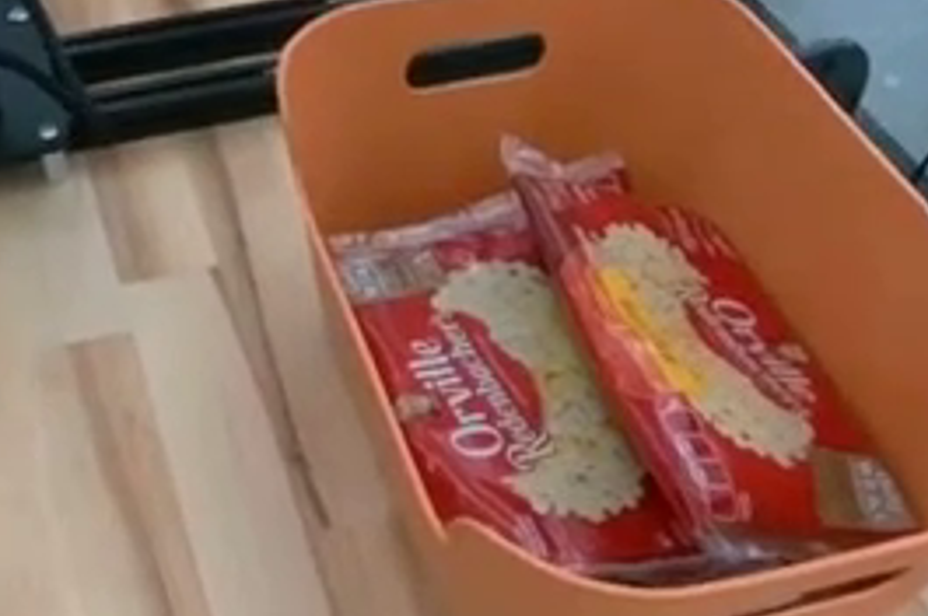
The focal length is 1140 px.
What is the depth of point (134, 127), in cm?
57.4
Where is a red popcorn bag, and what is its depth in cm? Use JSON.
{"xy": [747, 435], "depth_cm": 36.5}
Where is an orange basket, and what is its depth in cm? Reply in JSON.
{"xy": [670, 85], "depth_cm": 46.5}
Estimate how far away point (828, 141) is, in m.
0.398
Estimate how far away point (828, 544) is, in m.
0.356
